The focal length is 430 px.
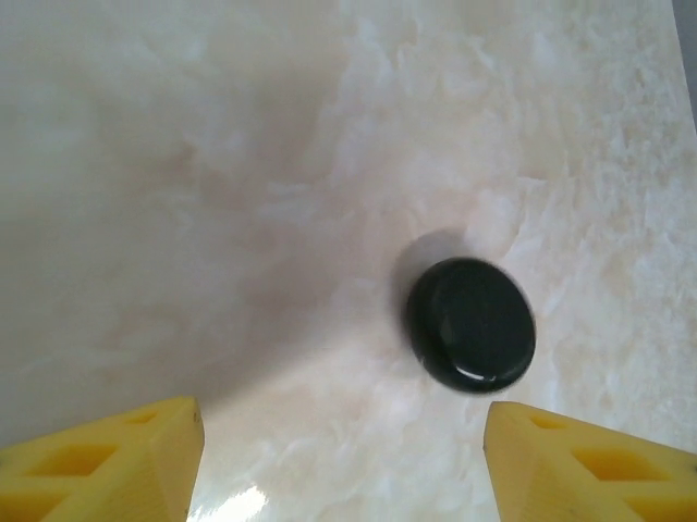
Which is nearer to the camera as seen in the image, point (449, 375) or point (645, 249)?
point (449, 375)

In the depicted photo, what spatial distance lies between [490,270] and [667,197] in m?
0.221

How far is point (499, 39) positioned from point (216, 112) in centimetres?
14.5

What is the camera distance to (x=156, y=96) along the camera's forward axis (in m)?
0.115

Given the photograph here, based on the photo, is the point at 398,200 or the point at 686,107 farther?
the point at 686,107

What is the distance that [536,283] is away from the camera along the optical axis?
0.665ft

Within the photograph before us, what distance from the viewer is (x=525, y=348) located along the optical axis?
0.150 meters

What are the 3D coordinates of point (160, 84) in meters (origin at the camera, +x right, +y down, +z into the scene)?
(-0.049, -0.049, 0.115)

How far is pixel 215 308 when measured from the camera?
0.395 ft

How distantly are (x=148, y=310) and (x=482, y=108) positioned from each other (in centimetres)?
15.9

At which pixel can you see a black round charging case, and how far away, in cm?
(472,323), 14.4 cm

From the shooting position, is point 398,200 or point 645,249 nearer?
point 398,200

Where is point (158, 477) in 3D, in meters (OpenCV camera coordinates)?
(-0.031, 0.036, 0.072)

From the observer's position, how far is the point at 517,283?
195 mm

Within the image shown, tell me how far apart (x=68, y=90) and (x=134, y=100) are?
0.015m

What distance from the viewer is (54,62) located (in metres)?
0.102

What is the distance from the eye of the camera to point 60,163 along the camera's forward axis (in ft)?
0.335

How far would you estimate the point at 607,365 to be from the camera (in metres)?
0.235
